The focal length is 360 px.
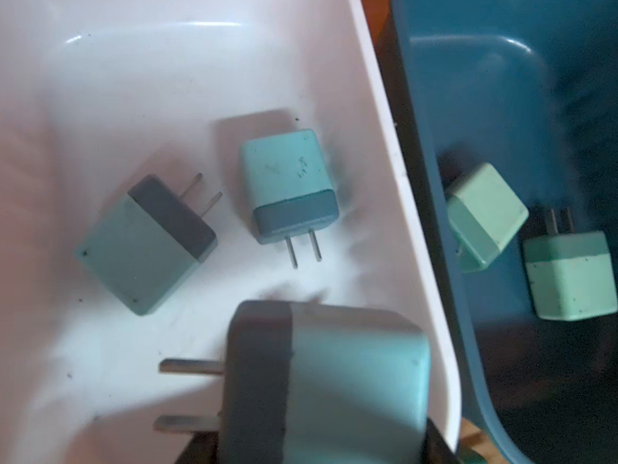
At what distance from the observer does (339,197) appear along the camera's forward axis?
7.70 inches

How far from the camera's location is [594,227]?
241 mm

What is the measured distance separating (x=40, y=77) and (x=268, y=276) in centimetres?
14.4

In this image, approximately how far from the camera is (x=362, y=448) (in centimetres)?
7.5

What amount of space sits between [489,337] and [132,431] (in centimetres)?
19.4

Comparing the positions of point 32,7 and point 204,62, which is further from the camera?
point 204,62

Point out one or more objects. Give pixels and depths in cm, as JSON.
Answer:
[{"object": "light blue plug", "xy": [328, 398], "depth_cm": 7.5}]

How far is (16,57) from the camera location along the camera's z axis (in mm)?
165

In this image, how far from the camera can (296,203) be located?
17.4cm

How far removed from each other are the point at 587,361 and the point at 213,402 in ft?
0.73

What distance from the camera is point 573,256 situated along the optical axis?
204 millimetres

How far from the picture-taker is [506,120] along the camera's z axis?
0.24 meters

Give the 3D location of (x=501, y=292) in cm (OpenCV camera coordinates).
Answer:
(11.8, 3.4, 21.9)

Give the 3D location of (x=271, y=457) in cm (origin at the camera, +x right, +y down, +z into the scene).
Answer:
(-0.8, 4.3, 7.4)

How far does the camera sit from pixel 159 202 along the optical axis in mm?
159

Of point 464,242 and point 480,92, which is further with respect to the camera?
point 480,92

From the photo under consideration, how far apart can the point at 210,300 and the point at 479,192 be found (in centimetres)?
15.3

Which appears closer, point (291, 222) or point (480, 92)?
point (291, 222)
